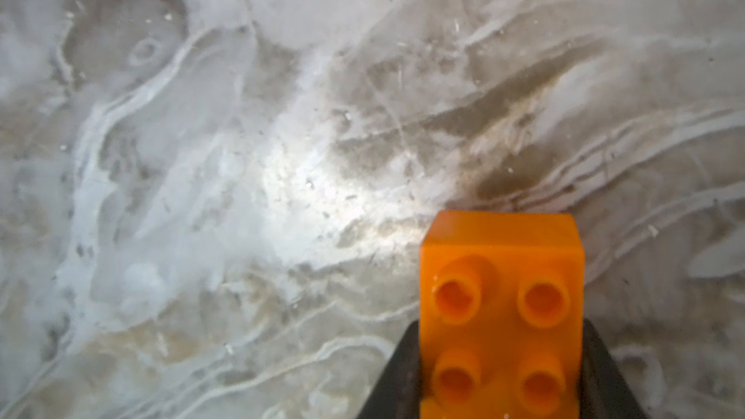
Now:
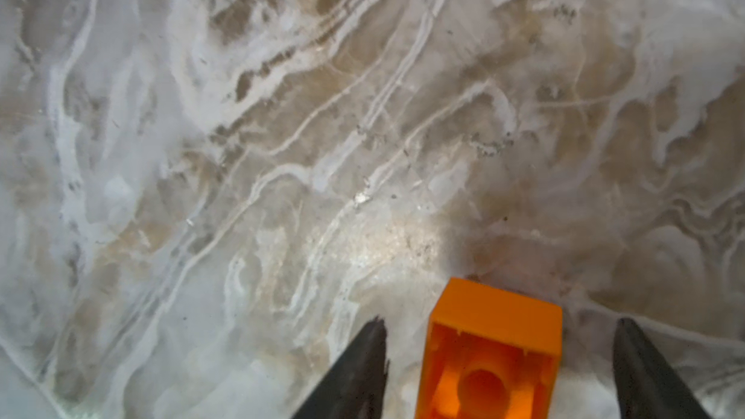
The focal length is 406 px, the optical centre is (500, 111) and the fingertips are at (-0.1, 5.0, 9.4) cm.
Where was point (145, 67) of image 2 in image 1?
[229, 159]
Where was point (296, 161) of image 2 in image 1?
[389, 338]
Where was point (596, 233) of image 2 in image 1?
out of view
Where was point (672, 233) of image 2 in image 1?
out of view
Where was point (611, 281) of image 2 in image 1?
out of view
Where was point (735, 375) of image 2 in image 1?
out of view
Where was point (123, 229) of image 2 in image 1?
[136, 324]
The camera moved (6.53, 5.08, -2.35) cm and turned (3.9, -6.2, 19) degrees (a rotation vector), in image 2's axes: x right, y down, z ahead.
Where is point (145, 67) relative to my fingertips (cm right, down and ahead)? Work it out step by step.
In image 1: (229, 159)
Lens distortion: small
Without the rotation = (229, 159) rotated by (-3.9, 6.2, -19) degrees = (317, 258)
Disparity in y = 258 - 67 = 191 px
Pixels from centre = 258 - 111 = 147 px
Depth = (focal length * move down - pixels from centre * move ahead) / disparity = (406 * 5.08 - 147 * (-2.35)) / 191 = (2062.48 - (-345.45)) / 191 = 2407.93 / 191 = 12.6 cm
Right of the camera = (x - centre x) * depth / focal length = (145 - 500) * 12.6 / 406 = -11.0 cm
Down from the camera = (y - centre y) * depth / focal length = (67 - 111) * 12.6 / 406 = -1.4 cm
From the fingertips = (right, down, depth) - fingertips = (-11.0, -1.4, 12.6) - (-0.1, 5.0, 9.4) = (-10.9, -6.4, 3.2) cm
Would closing now pinch that exact spot? no
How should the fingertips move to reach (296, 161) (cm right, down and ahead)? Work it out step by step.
In image 1: (389, 338)
Lens distortion: small
Without the rotation = (389, 338) rotated by (-3.9, 6.2, -19) degrees = (517, 390)
Disparity in y = 390 - 161 = 229 px
Pixels from centre = 390 - 111 = 279 px
Depth = (focal length * move down - pixels from centre * move ahead) / disparity = (406 * 5.08 - 279 * (-2.35)) / 229 = (2062.48 - (-655.65)) / 229 = 2718.13 / 229 = 11.9 cm
Right of the camera = (x - centre x) * depth / focal length = (296 - 500) * 11.9 / 406 = -6.0 cm
Down from the camera = (y - centre y) * depth / focal length = (161 - 111) * 11.9 / 406 = 1.5 cm
From the fingertips = (right, down, depth) - fingertips = (-6.0, 1.5, 11.9) - (-0.1, 5.0, 9.4) = (-5.9, -3.5, 2.5) cm
Would closing now pinch that exact spot? no
